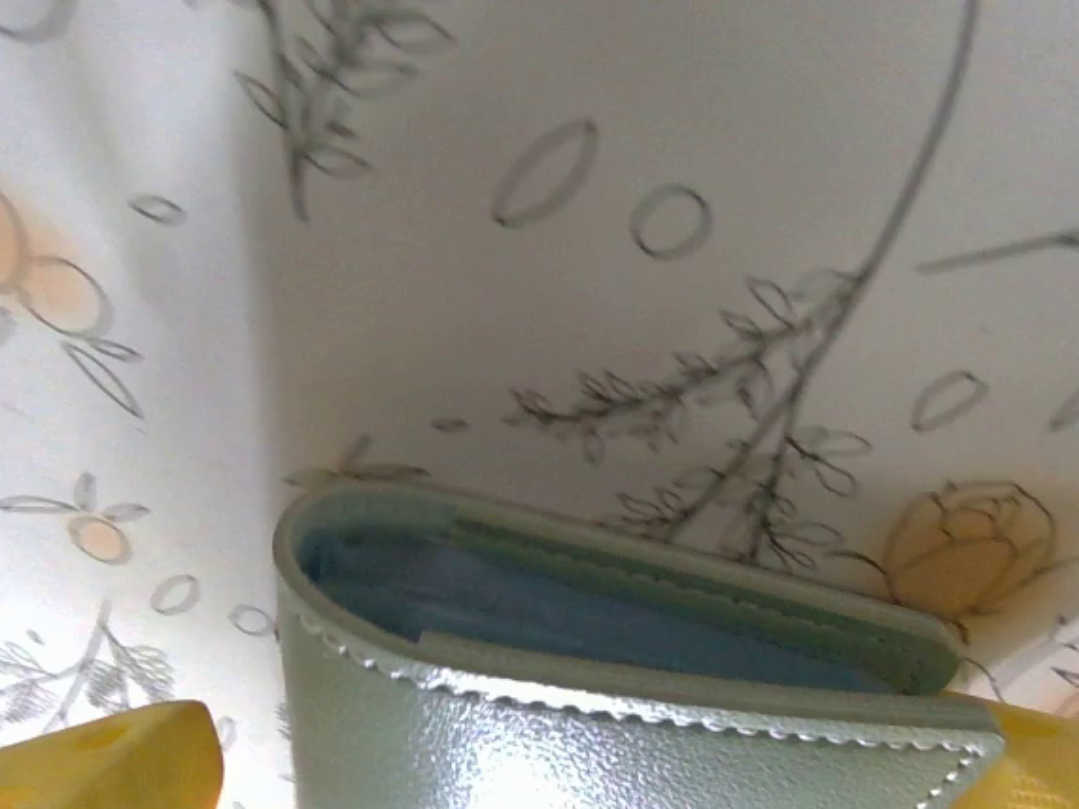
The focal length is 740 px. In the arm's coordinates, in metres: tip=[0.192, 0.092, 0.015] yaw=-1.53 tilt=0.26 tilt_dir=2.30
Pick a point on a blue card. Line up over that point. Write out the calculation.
Blue card: pixel (562, 609)
Spot straight below the gripper: (557, 734)
Offset right in the image ≈ 0.000 m
Offset up in the image ≈ 0.021 m
Image right, in the arm's axes = (cos(yaw), sin(yaw)) = (cos(-1.53), sin(-1.53)) = (0.041, -0.999)
Image up, in the arm's axes = (-sin(yaw), cos(yaw)) = (0.999, 0.041)
Move = offset right * image right + offset up * image up = 0.000 * (0.041, -0.999) + 0.021 * (0.999, 0.041) = (0.021, 0.001) m
Target = tip + move = (0.192, 0.092) + (0.021, 0.001) = (0.213, 0.093) m
Length of the move = sqrt(0.021^2 + 0.001^2) = 0.021 m
Lined up to begin with (within 0.02 m)? 0.021 >= 0.02, so no
